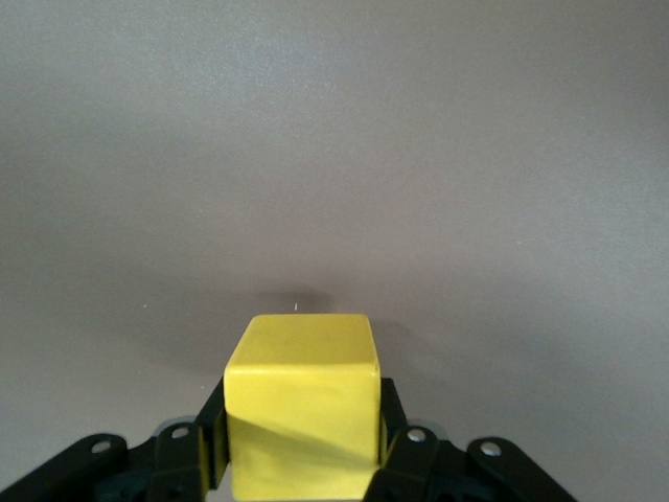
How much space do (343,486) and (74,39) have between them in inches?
8.87

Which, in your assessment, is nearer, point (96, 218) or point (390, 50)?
point (390, 50)

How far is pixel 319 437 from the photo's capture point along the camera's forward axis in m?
0.13

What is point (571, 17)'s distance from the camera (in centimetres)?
17.7

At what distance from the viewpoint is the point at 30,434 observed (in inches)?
8.87

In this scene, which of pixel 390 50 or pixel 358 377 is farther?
pixel 390 50

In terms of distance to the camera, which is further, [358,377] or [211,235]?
[211,235]

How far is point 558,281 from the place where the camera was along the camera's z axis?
19.6 centimetres

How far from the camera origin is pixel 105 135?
0.20 m

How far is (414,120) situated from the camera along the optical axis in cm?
18.7

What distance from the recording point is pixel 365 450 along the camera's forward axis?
0.13 metres

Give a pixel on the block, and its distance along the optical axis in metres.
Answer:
(303, 403), 0.126 metres

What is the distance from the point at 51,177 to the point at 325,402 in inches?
7.06

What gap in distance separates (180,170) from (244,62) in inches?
2.35

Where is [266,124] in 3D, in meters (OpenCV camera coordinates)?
(-0.034, -0.060, 0.191)

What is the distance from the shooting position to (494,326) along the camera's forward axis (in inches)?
7.91

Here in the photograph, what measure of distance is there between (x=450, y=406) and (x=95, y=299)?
0.633ft

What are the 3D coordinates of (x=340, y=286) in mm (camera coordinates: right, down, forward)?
(2, 17, 202)
